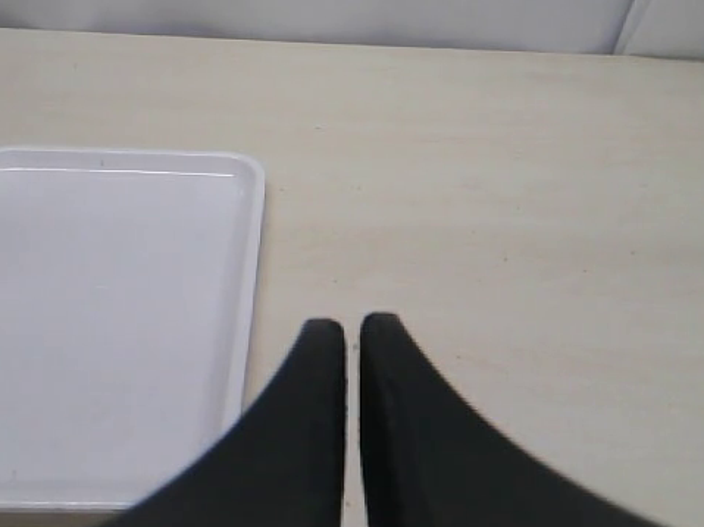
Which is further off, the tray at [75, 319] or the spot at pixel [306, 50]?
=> spot at pixel [306, 50]
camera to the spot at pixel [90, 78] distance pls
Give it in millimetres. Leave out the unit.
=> 599
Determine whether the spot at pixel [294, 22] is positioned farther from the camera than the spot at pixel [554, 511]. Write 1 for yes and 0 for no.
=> 1
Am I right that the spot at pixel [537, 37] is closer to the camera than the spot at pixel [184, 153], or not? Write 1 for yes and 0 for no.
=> 0
